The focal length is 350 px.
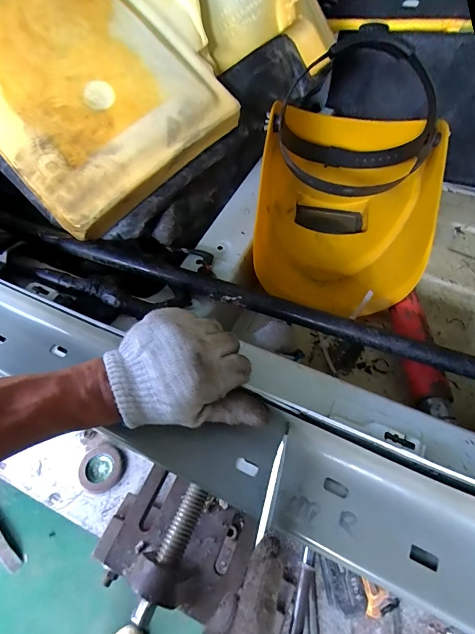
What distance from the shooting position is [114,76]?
41.9cm

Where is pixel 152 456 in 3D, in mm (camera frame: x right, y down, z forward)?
(-74, 123, 305)

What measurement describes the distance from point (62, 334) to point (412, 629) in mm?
723

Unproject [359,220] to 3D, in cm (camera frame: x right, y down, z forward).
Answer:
(20.3, -16.0, 57.9)

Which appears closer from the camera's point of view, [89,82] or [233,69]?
[89,82]

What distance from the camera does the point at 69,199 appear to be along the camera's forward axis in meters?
0.413

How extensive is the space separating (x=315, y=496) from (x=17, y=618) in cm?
128.6

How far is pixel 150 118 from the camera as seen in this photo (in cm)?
42.4

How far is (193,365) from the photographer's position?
0.270 m

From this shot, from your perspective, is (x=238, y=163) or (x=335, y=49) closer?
(x=335, y=49)

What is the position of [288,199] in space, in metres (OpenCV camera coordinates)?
(0.079, -0.183, 0.541)

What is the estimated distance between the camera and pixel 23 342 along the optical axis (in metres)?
0.382

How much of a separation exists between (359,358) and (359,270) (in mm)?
141

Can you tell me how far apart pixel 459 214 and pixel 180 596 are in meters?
0.697

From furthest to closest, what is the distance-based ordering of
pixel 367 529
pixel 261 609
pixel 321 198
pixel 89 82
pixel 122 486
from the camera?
pixel 122 486 > pixel 321 198 > pixel 89 82 > pixel 367 529 > pixel 261 609

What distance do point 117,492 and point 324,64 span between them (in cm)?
85.7

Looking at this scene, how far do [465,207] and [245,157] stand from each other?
401 mm

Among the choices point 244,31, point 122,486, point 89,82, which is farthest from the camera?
point 122,486

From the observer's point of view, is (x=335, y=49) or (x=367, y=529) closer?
(x=367, y=529)

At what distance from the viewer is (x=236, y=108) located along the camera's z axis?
1.497 feet

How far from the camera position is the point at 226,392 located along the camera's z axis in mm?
291

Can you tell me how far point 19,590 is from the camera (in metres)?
1.079

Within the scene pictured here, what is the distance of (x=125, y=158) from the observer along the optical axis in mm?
414
